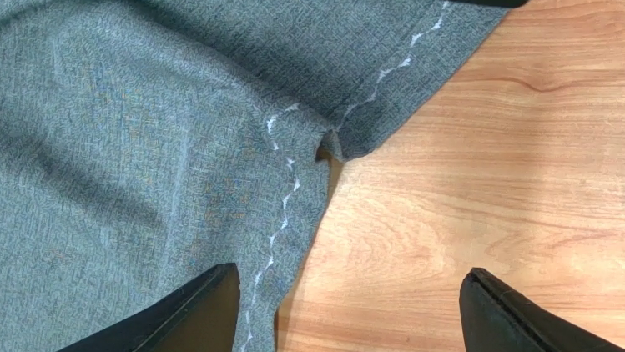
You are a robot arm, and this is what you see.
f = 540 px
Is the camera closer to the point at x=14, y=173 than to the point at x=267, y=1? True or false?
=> false
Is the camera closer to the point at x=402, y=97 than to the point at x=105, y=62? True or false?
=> true
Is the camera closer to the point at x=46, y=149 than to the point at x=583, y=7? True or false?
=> false
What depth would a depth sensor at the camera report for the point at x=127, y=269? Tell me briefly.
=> It's about 31.5 cm away.
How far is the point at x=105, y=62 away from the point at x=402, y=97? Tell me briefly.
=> About 16.1 cm apart.
